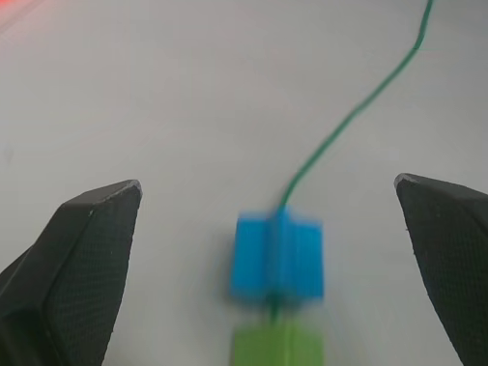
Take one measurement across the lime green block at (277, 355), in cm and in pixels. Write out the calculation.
Real size ≈ 3.0 cm
Edge pixels: (231, 355), (322, 355)
Apparent size = 322 − 231 = 91 px
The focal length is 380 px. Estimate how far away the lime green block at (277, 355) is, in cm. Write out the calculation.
Depth = focal length × real size ÷ apparent size = 380 × 3.0 ÷ 91 = 12.5 cm
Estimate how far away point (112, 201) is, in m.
0.08
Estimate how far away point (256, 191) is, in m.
0.17
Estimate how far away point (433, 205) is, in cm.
8.3
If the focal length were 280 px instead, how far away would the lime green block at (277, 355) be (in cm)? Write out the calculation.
Depth = focal length × real size ÷ apparent size = 280 × 3.0 ÷ 91 = 9.2 cm
